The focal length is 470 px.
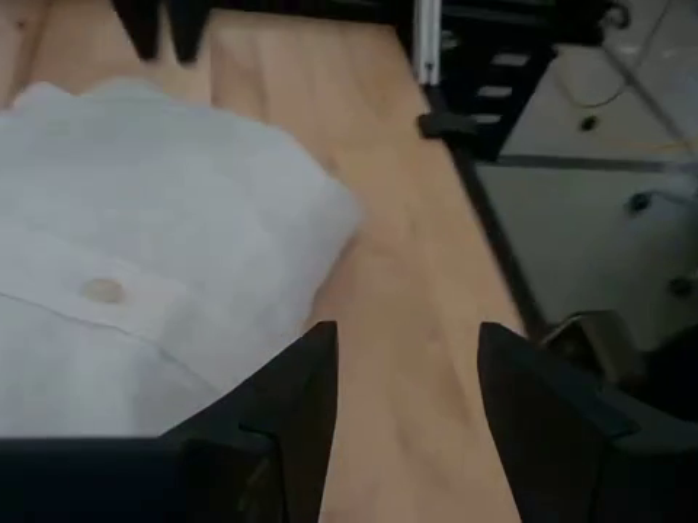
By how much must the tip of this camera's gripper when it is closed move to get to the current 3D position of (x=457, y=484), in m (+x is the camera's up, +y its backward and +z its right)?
(-0.099, -0.137, 0.041)

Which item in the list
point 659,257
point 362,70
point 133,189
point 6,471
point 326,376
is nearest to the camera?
point 6,471

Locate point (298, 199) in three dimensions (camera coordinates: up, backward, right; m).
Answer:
(0.034, -0.261, -0.027)

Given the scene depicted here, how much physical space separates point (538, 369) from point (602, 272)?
1649mm

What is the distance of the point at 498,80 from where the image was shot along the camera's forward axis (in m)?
0.605

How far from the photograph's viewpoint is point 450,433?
0.858ft

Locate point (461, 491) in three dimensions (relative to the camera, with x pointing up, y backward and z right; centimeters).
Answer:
(-12.2, -24.3, 6.0)

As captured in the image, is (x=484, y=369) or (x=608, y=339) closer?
(x=484, y=369)

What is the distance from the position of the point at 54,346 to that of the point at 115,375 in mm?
23

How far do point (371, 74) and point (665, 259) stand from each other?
1.591 meters

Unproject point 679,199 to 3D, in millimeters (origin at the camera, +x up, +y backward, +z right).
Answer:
(248, -1800, 1327)

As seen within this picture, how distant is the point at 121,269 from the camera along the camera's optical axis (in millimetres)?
194

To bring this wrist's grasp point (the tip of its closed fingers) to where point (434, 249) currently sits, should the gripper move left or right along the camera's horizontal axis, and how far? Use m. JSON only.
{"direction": "right", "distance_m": 0.046}

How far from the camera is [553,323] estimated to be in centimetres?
31.0

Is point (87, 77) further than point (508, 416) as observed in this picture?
Yes

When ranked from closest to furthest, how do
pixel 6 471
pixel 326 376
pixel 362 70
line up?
pixel 6 471
pixel 326 376
pixel 362 70

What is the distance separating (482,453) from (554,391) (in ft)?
0.694

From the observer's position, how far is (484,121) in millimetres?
652

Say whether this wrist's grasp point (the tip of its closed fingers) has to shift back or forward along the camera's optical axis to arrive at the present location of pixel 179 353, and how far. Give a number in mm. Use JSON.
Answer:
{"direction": "forward", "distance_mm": 74}

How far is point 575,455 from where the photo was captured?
0.211ft

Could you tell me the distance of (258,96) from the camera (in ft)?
1.356

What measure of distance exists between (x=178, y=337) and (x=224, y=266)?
4.1cm

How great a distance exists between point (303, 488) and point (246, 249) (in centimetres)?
16.5

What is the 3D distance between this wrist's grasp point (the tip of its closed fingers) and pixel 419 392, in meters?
0.176

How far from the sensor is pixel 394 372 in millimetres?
279

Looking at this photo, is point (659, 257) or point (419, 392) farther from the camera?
point (659, 257)

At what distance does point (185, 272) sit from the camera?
0.665 feet
